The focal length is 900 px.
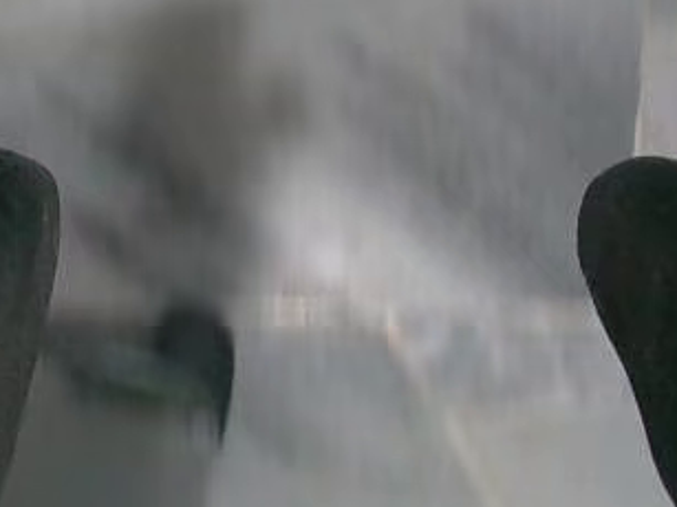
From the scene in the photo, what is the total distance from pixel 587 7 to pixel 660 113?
0.295ft

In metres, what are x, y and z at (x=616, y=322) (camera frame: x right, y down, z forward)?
(0.030, 0.007, 0.101)

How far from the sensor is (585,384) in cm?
65.4

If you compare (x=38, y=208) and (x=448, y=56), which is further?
(x=448, y=56)

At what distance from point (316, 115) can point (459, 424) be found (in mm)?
235

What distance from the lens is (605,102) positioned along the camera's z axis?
0.64 m

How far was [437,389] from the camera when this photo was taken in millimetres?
645

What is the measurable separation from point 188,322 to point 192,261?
0.04 metres

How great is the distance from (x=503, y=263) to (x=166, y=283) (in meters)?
0.23

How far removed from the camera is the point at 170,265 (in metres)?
0.62

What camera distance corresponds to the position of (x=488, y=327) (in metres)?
0.65

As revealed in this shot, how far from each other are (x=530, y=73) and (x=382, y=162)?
12.1 cm

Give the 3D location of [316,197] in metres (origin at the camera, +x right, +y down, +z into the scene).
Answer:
(-0.016, -0.040, 0.627)

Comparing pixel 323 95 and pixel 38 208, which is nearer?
pixel 38 208

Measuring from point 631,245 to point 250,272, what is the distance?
0.54 m

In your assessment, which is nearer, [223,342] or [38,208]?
[38,208]

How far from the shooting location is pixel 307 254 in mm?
629

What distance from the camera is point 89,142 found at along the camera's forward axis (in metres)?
0.61

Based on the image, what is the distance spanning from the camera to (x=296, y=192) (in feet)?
2.05

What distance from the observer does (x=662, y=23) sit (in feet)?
2.11

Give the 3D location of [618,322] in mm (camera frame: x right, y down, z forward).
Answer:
(30, 7, 101)
